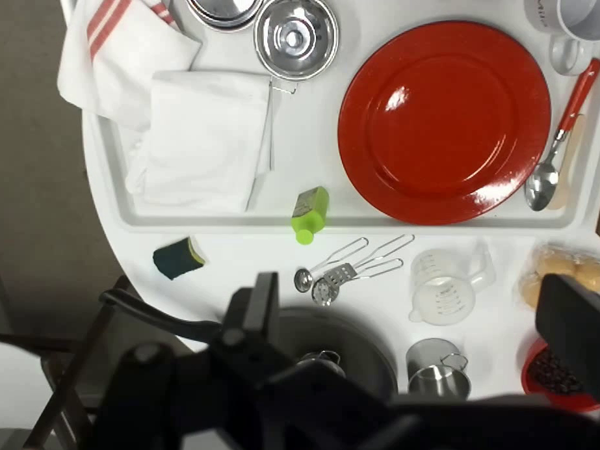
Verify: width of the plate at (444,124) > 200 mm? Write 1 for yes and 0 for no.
1
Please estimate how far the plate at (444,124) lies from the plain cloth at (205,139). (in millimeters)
approximately 303 mm
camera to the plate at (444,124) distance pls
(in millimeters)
approximately 596 mm
